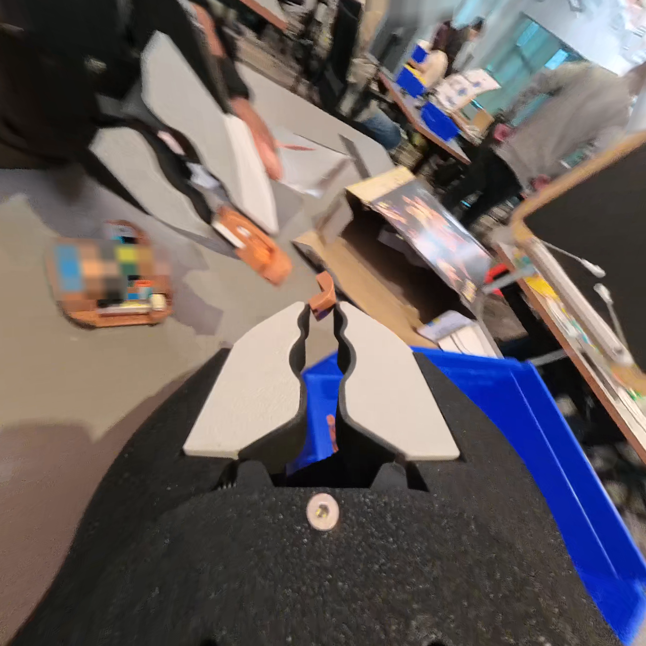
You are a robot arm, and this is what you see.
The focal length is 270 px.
Is it the spot at pixel x=479, y=127 or the small brown brick near x=323, y=297 that's closer to the camera?
A: the spot at pixel x=479, y=127
B: the small brown brick near x=323, y=297
B
The spot at pixel x=644, y=350: how much farther than the spot at pixel x=321, y=470?
A: 0.067 m
B: 0.147 m
B
Say the depth of the spot at pixel x=590, y=377.
A: 1.210 m
B: 1.869 m
C: 0.507 m
D: 0.783 m
A
Under 0.058 m from the camera, the spot at pixel x=164, y=39?
A: Yes
B: No
B
How far into the scene is the spot at pixel x=567, y=272, counting from the camera?
A: 0.402 m
B: 0.730 m
A
Depth estimate for the spot at pixel x=280, y=59, please.
A: 0.559 m
B: 3.267 m
C: 1.814 m
D: 1.007 m
B
Distance from the small brown brick near x=323, y=297 to the spot at pixel x=164, y=39?
A: 0.131 m
B: 0.216 m
C: 0.080 m
A
